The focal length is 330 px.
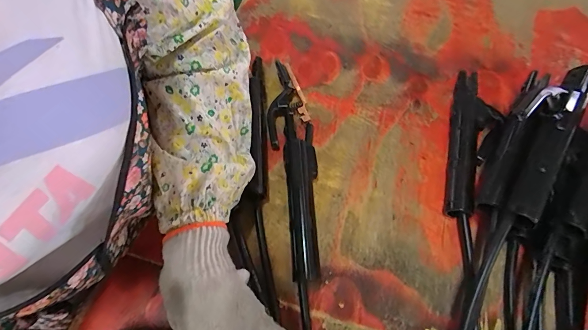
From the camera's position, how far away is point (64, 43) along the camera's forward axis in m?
0.16

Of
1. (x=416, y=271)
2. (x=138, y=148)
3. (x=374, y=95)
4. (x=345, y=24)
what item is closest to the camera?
(x=138, y=148)

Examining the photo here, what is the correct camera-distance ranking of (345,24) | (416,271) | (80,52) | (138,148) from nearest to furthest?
(80,52)
(138,148)
(416,271)
(345,24)

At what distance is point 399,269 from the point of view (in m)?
0.35

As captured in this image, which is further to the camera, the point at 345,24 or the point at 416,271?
the point at 345,24

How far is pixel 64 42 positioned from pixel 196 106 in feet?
0.41

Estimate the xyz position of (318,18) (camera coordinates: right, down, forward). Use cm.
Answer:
(3.6, -21.8, 48.9)

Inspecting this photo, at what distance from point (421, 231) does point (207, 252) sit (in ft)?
0.78

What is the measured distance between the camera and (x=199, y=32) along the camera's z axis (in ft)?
0.95

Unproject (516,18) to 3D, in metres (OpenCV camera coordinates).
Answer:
(0.339, -0.224, 0.502)

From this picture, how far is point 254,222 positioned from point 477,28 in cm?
43.0

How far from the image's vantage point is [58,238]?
21.4 centimetres

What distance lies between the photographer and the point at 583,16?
49.8cm

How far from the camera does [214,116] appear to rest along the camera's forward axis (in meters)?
0.30

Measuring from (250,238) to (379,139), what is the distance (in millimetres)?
198

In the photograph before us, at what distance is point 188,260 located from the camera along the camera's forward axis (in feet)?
0.81

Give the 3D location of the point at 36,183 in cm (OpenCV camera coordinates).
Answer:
(-13.4, 1.0, 17.1)

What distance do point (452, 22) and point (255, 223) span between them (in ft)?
1.35

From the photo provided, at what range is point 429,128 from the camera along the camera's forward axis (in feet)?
1.37

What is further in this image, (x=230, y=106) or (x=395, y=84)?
(x=395, y=84)

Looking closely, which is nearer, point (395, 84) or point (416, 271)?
point (416, 271)

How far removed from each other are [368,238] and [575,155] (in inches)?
8.97

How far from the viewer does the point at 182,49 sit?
0.937ft
